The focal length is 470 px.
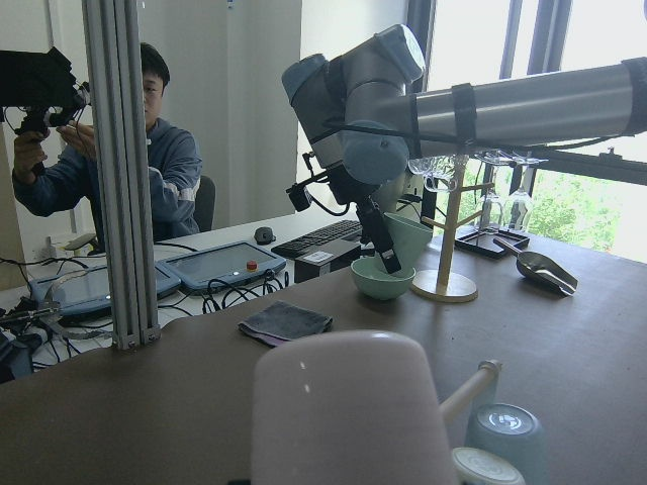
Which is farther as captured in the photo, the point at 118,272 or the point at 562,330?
the point at 562,330

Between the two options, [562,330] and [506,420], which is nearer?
[506,420]

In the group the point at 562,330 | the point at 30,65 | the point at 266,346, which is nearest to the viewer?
the point at 266,346

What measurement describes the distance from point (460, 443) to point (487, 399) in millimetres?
179

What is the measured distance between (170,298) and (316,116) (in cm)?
65.5

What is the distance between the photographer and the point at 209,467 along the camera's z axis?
524 millimetres

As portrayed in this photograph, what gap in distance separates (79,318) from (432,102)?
86.6 cm

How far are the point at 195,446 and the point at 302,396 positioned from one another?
0.514 m

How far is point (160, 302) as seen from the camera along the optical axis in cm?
111.0

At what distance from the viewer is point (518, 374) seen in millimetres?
732

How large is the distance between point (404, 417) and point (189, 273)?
3.901ft

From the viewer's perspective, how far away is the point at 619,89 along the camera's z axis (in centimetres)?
48.6

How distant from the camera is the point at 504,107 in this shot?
0.523 meters

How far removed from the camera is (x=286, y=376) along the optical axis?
0.111 m

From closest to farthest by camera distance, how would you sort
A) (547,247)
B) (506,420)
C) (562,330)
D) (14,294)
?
(506,420) < (562,330) < (14,294) < (547,247)

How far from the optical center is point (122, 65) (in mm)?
621

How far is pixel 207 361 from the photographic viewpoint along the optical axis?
2.364ft

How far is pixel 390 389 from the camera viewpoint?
103 mm

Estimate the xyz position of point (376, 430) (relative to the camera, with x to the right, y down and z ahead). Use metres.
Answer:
(0.011, 0.038, 0.097)

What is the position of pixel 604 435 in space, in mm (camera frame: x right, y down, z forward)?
(363, 248, 607)

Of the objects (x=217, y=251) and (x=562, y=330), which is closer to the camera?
(x=562, y=330)

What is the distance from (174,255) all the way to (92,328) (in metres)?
0.409

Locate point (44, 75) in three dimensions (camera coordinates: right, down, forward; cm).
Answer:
(-63.2, -38.5, 106.0)
